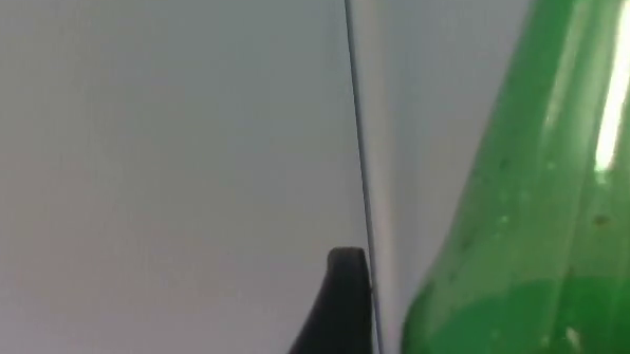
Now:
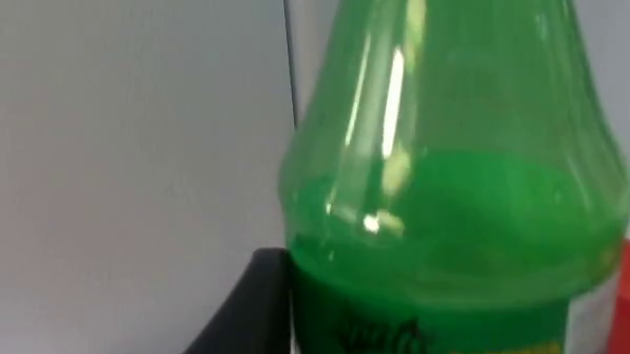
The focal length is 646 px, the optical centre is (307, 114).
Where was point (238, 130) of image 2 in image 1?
[303, 188]
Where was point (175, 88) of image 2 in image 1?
[234, 147]
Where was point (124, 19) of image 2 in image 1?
[176, 76]
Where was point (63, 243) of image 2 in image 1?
[116, 323]
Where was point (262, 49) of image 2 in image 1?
[329, 97]
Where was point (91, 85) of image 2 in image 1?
[142, 150]
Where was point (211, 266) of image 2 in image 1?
[277, 338]
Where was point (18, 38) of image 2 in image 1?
[61, 105]
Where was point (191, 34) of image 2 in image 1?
[251, 87]
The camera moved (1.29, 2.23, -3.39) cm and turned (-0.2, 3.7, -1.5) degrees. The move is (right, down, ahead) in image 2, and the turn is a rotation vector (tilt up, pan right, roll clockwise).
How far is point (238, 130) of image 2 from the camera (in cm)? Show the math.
In image 1: (303, 188)
Lens distortion: small
With the camera's turn undone = (303, 188) rotated by (0.2, -3.7, 1.5) degrees = (259, 185)
Shift in y = 185 - 130 = 55 px
Pixels from centre = 185 - 114 = 71 px
Depth = (focal length * move down - pixels from centre * move ahead) / shift = (646 * 2.23 - 71 * (-3.39)) / 55 = (1440.58 - (-240.69)) / 55 = 1681.27 / 55 = 30.6 cm
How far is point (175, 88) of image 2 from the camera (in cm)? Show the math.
In image 1: (234, 147)
Lens distortion: small
With the camera's turn undone = (234, 147) rotated by (0.2, -3.7, 1.5) degrees = (191, 143)
Shift in y = 143 - 88 = 55 px
Pixels from centre = 143 - 114 = 29 px
Depth = (focal length * move down - pixels from centre * move ahead) / shift = (646 * 2.23 - 29 * (-3.39)) / 55 = (1440.58 - (-98.31)) / 55 = 1538.89 / 55 = 28.0 cm
